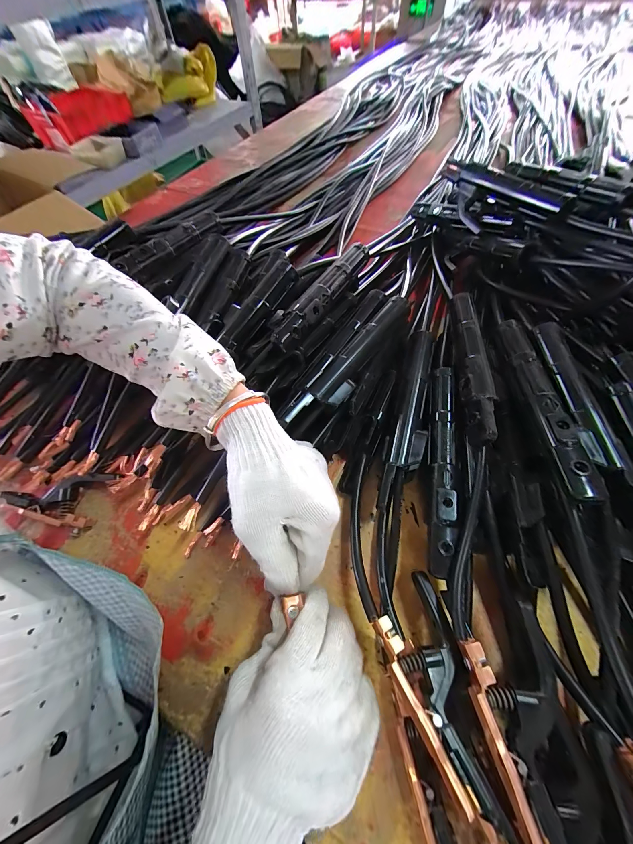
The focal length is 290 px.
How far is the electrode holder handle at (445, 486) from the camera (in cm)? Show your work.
Edges: (445, 367), (442, 579)
Real span ≈ 19.2 cm
Span in the image = √((445 - 442)² + (579 - 367)²) = 212 px
Distance = focal length × real span / span in the image = 290 × 19.2 / 212 = 26.3 cm
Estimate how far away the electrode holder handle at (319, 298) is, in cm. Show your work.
Edges: (365, 247), (276, 348)
Real span ≈ 14.3 cm
Span in the image = √((365 - 276)² + (348 - 247)²) = 135 px
Distance = focal length × real span / span in the image = 290 × 14.3 / 135 = 30.7 cm
